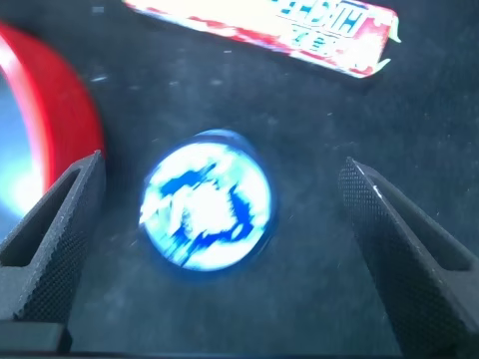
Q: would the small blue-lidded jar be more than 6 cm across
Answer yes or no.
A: no
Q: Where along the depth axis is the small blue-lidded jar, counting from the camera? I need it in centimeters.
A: From the viewpoint of this photo, the small blue-lidded jar is 10.2 cm away.
